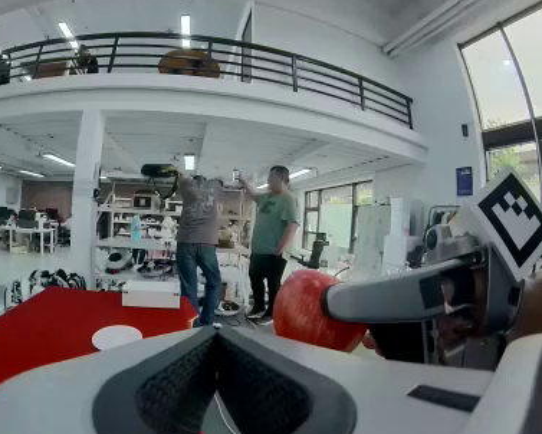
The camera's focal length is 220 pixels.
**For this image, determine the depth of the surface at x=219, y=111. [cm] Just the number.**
246.2

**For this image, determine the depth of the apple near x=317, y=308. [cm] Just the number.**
15.9

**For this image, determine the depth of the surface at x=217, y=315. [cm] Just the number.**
223.8

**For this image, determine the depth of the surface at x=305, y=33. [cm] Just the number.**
337.5

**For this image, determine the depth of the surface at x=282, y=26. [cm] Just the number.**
321.9

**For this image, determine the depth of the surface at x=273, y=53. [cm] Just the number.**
297.3

